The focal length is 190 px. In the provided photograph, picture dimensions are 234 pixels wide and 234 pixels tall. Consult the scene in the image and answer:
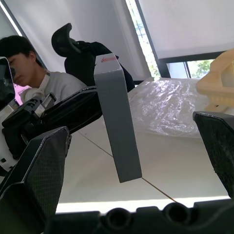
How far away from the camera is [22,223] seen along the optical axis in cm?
6.6

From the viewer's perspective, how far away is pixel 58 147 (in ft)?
0.304

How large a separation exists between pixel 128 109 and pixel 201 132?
0.040m

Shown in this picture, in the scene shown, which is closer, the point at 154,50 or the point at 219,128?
the point at 219,128

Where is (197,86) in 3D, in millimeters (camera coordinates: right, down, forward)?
(173, -66, 412)

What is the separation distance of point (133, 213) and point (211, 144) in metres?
0.054

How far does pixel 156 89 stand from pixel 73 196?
1.565ft

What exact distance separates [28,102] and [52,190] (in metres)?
0.117

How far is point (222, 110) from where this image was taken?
0.383 m

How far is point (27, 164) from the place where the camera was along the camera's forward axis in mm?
67

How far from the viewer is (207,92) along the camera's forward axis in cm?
39.6

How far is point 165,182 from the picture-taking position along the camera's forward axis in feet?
1.124

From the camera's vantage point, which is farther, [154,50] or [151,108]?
[154,50]

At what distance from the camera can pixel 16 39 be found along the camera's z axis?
831mm

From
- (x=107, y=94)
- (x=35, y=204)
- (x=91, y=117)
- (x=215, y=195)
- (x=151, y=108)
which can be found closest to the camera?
(x=35, y=204)

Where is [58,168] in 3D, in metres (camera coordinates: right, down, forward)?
(-0.027, 0.024, 0.089)

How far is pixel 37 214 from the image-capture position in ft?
0.222

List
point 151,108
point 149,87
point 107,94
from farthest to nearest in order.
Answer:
point 149,87, point 151,108, point 107,94

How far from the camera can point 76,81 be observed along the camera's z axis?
2.999 feet

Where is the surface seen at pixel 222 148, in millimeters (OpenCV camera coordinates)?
(44, 13, 79)

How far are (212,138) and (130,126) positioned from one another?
4.1 cm

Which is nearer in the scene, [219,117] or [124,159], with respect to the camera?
[219,117]

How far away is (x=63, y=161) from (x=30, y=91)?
2.873ft
